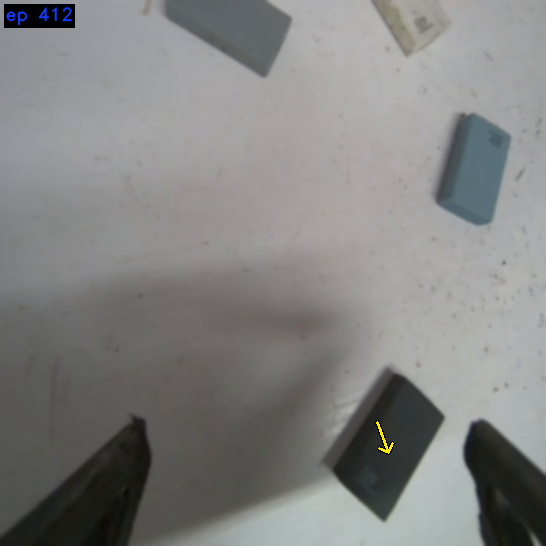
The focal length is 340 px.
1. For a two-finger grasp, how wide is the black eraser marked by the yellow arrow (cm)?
~3 cm
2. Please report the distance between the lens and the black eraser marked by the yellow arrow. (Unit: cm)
~13 cm
